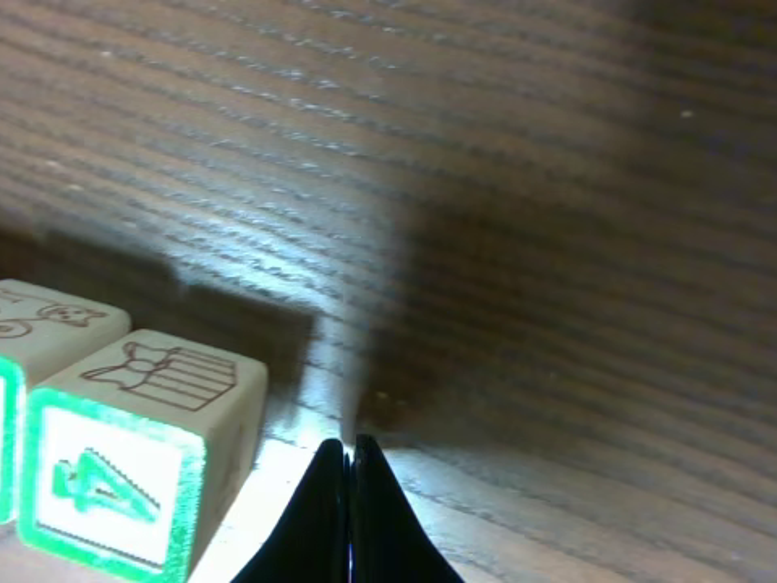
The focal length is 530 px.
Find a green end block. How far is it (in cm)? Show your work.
Location: (110, 486)
Edge pixels: (22, 463), (196, 516)
Size in pixels = sqrt((196 - 22)^2 + (516 - 463)^2) = 182 px
Actual size ≈ 2.9 cm
Distance = focal length * actual size / size in pixels = 530 * 2.9 / 182 = 8.4 cm
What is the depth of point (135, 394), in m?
0.082
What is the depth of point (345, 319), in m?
0.100
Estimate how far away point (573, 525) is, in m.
0.100
